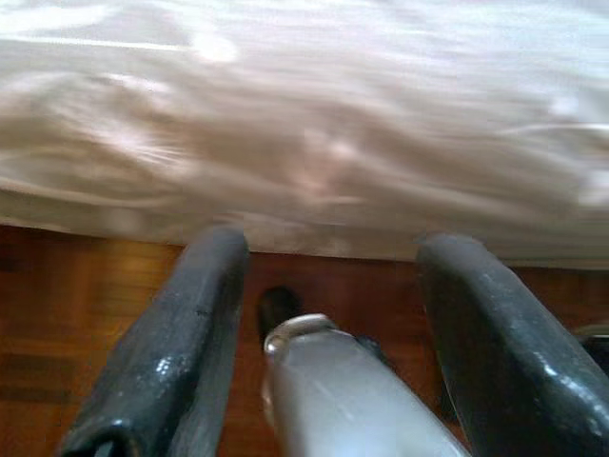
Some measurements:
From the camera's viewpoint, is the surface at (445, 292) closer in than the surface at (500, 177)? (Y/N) Y.
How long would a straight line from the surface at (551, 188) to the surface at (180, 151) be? Approx. 0.241 m.
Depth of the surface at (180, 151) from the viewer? Approx. 0.240 m.
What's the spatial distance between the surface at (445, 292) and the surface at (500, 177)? Approx. 0.191 m.
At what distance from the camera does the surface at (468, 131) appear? Approx. 0.232 m.
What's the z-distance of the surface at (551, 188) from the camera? Approx. 0.246 m.
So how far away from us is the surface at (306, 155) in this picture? Approx. 0.239 m.
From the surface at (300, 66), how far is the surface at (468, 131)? Approx. 0.110 m.
